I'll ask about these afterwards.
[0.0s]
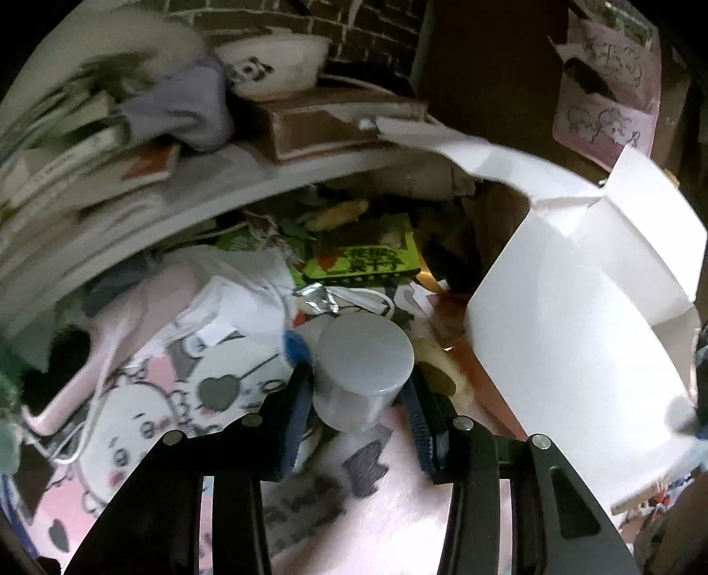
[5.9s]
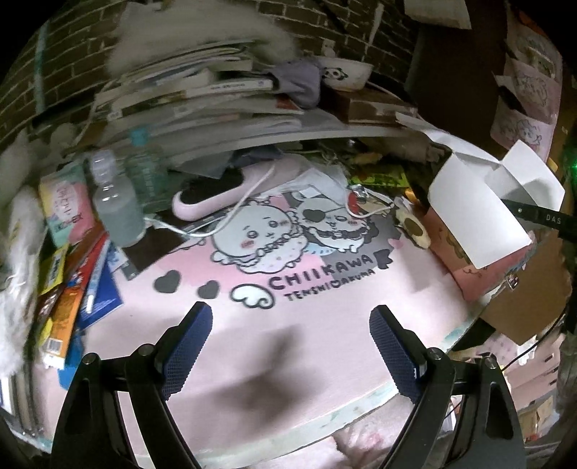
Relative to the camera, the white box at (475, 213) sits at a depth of seventeen centimetres.
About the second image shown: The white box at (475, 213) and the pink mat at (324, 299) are nineteen centimetres apart.
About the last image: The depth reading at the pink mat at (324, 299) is twenty centimetres.
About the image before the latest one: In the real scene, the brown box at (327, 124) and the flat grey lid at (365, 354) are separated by eighteen centimetres, point to point.
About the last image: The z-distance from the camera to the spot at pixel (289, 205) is twenty-nine centimetres.
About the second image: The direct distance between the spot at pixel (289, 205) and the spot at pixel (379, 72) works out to sixty-seven centimetres.
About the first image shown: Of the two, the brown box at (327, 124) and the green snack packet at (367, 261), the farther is the green snack packet.
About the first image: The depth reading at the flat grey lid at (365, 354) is eleven centimetres.
